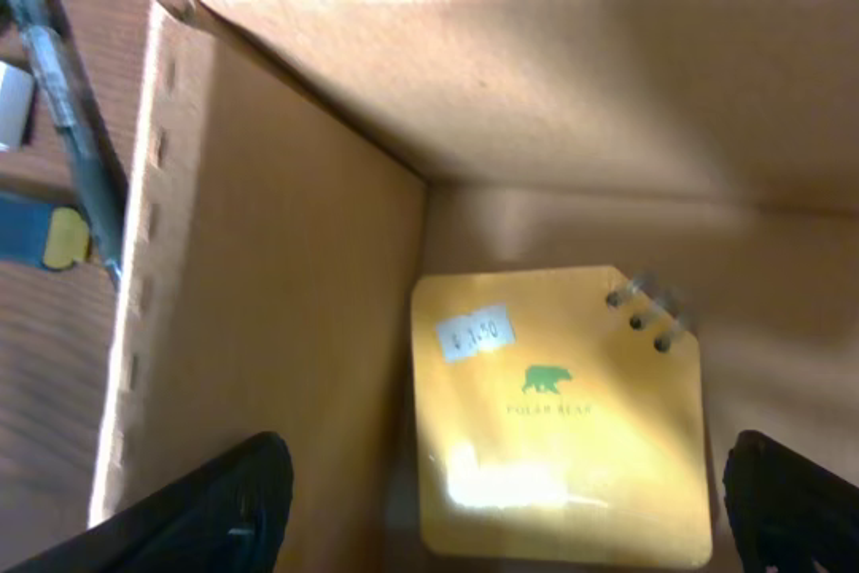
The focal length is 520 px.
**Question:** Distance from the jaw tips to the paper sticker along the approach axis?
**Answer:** 2 inches.

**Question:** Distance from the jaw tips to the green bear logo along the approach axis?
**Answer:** 2 inches.

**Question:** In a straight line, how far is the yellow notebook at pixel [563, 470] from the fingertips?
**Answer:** 2 inches.

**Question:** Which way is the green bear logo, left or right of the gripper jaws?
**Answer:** Right.

